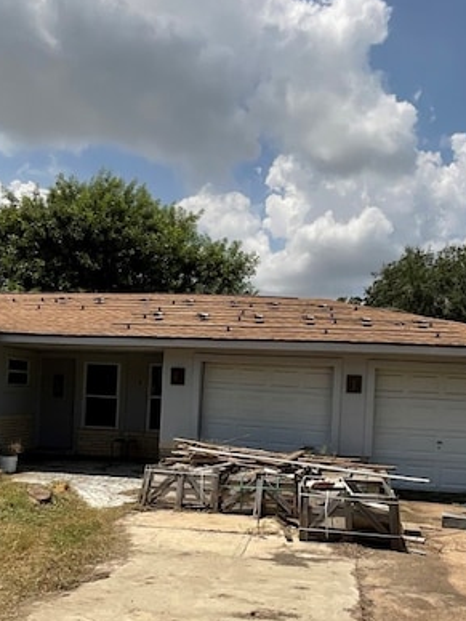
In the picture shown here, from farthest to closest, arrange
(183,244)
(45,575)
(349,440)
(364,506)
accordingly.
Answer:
(183,244)
(349,440)
(364,506)
(45,575)

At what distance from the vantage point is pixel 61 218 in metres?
26.4

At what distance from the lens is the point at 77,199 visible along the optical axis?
27083 millimetres

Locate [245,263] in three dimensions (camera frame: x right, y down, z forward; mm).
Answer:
(700, -2207, 31490)

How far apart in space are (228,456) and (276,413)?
2246 millimetres

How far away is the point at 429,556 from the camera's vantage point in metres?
6.72

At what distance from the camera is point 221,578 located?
5686mm

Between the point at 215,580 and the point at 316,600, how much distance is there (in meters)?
1.06

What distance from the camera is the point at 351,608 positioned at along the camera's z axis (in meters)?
4.92

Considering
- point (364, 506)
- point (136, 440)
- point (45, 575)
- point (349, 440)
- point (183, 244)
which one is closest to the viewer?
point (45, 575)

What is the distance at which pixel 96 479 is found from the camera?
36.6 feet

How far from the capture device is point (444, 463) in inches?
431

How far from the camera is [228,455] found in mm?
9782

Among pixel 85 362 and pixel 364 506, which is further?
pixel 85 362

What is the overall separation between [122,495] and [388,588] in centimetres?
542

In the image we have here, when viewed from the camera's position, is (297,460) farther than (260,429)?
No

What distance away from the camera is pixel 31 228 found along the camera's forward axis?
26.5 m

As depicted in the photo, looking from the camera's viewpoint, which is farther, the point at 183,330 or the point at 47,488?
the point at 183,330

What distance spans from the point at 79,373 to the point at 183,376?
11.5ft

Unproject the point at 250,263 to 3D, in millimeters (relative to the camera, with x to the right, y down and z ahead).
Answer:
(963, -2253, 32116)

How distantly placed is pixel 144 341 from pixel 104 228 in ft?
50.6

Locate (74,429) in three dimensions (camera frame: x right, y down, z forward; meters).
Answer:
(-3.74, 2.89, 14.33)

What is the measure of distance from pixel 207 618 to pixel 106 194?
80.4ft
